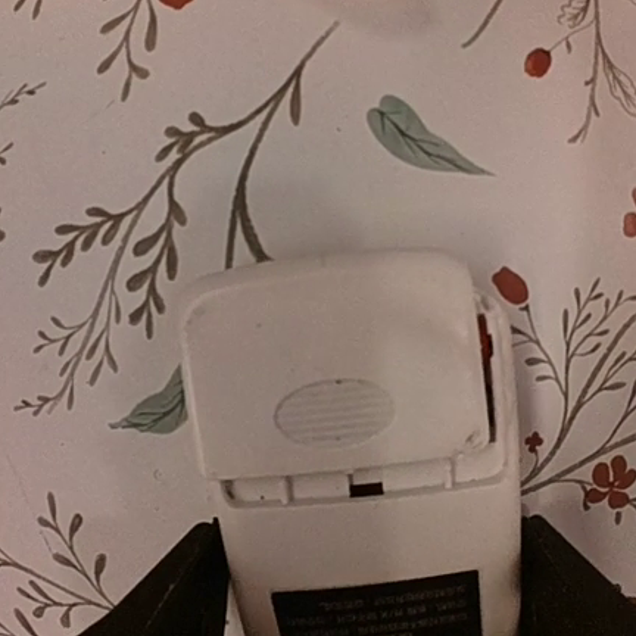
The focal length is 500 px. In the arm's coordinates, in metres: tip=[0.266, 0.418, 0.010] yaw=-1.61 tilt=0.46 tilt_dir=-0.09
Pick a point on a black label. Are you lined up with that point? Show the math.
Black label: at (436, 608)
Going straight down, the gripper lands at: (367, 547)
Offset right in the picture ~ 0.012 m
Offset up in the picture ~ -0.006 m
Picture right, in the arm's axes = (cos(yaw), sin(yaw)) = (cos(-1.61), sin(-1.61)) = (-0.039, -0.999)
Picture up, in the arm's axes = (-sin(yaw), cos(yaw)) = (0.999, -0.039)
Move = offset right * picture right + offset up * picture up = 0.012 * (-0.039, -0.999) + (-0.006) * (0.999, -0.039) = (-0.006, -0.012) m
Target = tip + move = (0.266, 0.418) + (-0.006, -0.012) = (0.260, 0.406) m
Distance to move = sqrt((-0.006)**2 + (-0.012)**2) = 0.013 m
Lined up (within 0.02 m)? 0.013 < 0.02, so yes
